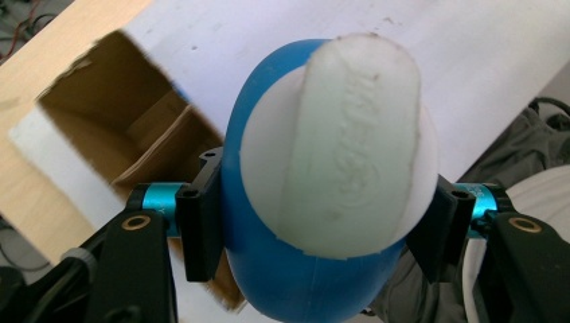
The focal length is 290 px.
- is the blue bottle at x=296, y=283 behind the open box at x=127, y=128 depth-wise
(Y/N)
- N
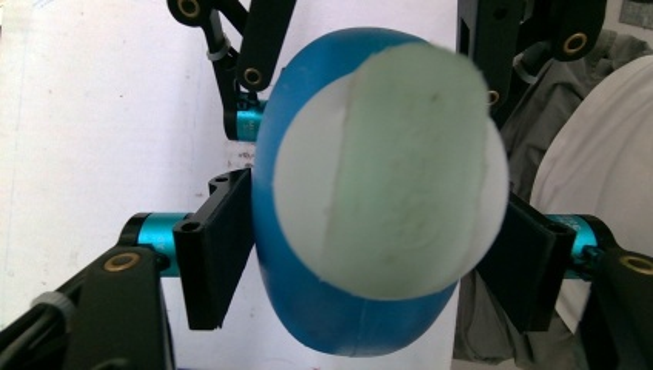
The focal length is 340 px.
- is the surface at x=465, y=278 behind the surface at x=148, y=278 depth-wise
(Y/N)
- Y
